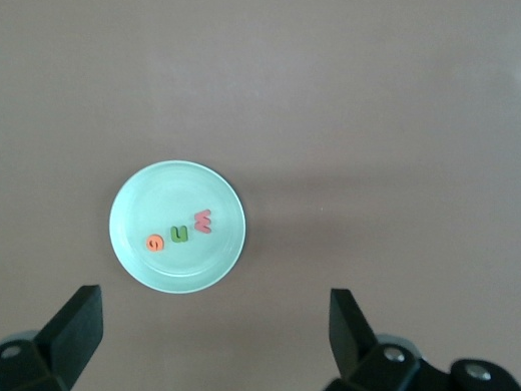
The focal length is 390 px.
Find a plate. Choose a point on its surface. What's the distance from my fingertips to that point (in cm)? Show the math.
Where the fingertips would meet: at (219, 296), depth ≈ 16.4 cm
Plate: at (176, 221), depth ≈ 58.6 cm
Ahead = object depth - fingertip depth = 58.6 - 16.4 = 42.2 cm
Right of the fingertips ≈ -9.2 cm
Down from the fingertips ≈ 4.0 cm
Distance = √(ahead² + right² + down²) = √(42.2² + (-9.2)² + 4.0²) = 43.4 cm
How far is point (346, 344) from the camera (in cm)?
12.3
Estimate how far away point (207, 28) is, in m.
0.564
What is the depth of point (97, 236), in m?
0.593
